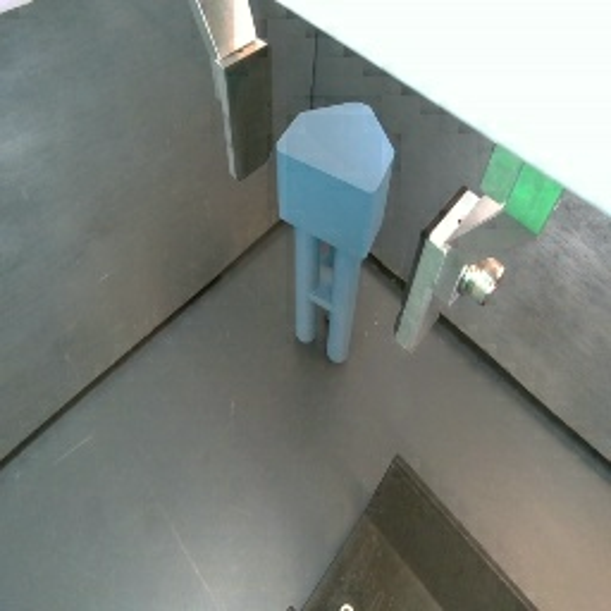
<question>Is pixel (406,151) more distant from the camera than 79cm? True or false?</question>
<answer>False.</answer>
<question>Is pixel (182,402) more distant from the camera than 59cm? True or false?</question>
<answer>False.</answer>
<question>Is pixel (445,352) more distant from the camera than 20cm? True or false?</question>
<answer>True.</answer>
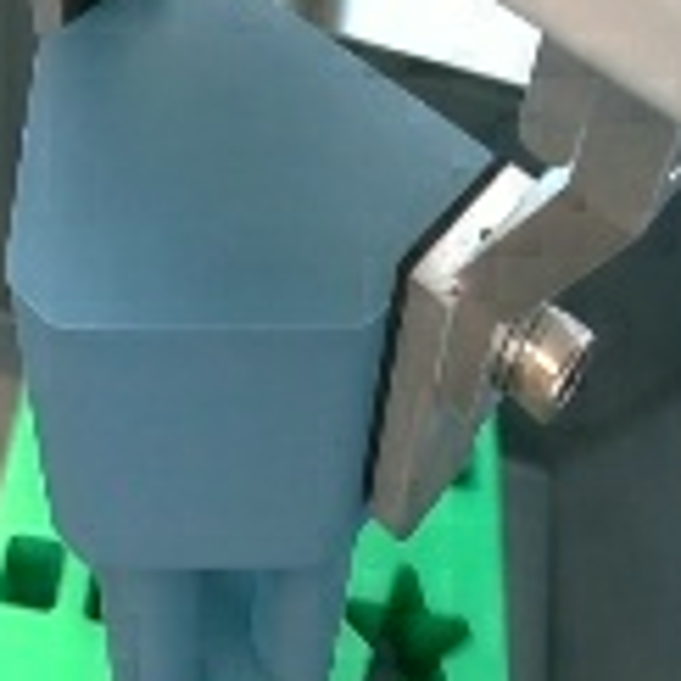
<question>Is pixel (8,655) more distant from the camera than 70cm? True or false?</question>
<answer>False.</answer>
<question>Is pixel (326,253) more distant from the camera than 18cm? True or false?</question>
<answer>False.</answer>
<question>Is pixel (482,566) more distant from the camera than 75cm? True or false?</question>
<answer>False.</answer>
